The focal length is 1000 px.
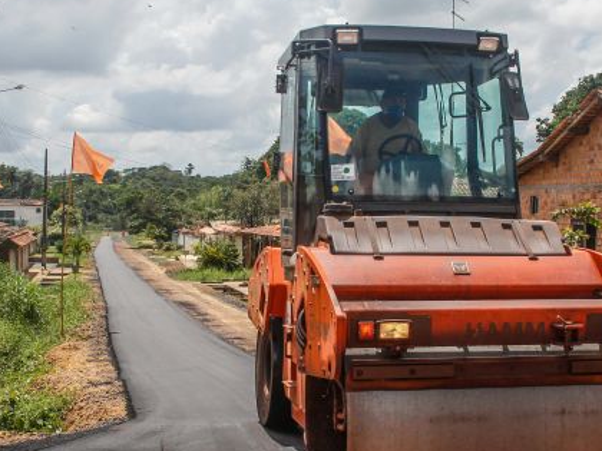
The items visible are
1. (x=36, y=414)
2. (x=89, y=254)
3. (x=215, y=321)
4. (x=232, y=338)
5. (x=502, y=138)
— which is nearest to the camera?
(x=502, y=138)

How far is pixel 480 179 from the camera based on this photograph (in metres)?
7.30

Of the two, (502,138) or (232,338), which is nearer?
(502,138)

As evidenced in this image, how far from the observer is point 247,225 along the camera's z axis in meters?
65.7

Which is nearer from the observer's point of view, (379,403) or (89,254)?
(379,403)

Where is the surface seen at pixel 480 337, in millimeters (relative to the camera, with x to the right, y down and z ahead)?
(979, 609, 5421)

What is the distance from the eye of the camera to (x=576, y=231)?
2191 cm

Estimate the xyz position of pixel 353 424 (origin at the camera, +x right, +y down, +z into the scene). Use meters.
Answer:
(0.28, 1.05, 5.21)

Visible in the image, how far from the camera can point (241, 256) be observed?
56605 mm

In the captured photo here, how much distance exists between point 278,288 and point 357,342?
2827mm

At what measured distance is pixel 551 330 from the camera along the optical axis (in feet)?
18.0

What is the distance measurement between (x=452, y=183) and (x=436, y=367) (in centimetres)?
224

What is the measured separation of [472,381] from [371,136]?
2473 millimetres

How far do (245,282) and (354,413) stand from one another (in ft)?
128

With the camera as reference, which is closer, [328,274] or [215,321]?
[328,274]

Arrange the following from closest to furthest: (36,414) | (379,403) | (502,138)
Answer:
(379,403)
(502,138)
(36,414)

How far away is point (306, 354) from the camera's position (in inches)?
232

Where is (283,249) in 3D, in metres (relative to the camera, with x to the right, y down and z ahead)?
(-0.14, 0.19, 7.95)

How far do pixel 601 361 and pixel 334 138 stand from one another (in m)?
2.68

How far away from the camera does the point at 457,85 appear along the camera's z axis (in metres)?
7.51

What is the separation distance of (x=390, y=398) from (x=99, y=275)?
158ft

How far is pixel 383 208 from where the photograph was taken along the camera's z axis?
23.1 feet

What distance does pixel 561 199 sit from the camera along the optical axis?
2302 cm
